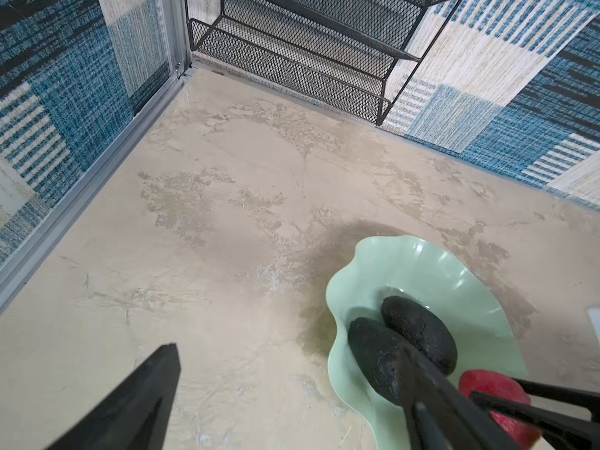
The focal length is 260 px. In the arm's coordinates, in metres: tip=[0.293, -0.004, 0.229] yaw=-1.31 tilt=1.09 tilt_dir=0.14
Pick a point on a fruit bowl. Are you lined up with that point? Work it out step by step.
Fruit bowl: pixel (397, 265)
Where the gripper would land, going straight down: (241, 390)
Error right in the picture ≈ 0.189 m
Error up in the picture ≈ 0.128 m
Picture right, in the arm's axes = (cos(yaw), sin(yaw)) = (cos(-1.31), sin(-1.31)) = (0.258, -0.966)
Picture up, in the arm's axes = (-sin(yaw), cos(yaw)) = (0.966, 0.258)
Move = error right · picture right + error up · picture up = 0.189 · (0.258, -0.966) + 0.128 · (0.966, 0.258) = (0.172, -0.150) m
Goal = tip + move = (0.293, -0.004) + (0.172, -0.150) = (0.465, -0.154) m
Distance to move = √(0.172² + (-0.150)²) = 0.228 m
Lined up (within 0.02 m)? 0.228 ≥ 0.02, so no
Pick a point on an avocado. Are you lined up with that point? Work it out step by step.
Avocado: pixel (410, 319)
Where the gripper would land, going straight down: (241, 390)
Error right in the picture ≈ 0.181 m
Error up in the picture ≈ 0.061 m
Picture right, in the arm's axes = (cos(yaw), sin(yaw)) = (cos(-1.31), sin(-1.31)) = (0.258, -0.966)
Picture up, in the arm's axes = (-sin(yaw), cos(yaw)) = (0.966, 0.258)
Move = error right · picture right + error up · picture up = 0.181 · (0.258, -0.966) + 0.061 · (0.966, 0.258) = (0.106, -0.159) m
Goal = tip + move = (0.293, -0.004) + (0.106, -0.159) = (0.399, -0.163) m
Distance to move = √(0.106² + (-0.159)²) = 0.191 m
Lined up (within 0.02 m)? 0.191 ≥ 0.02, so no
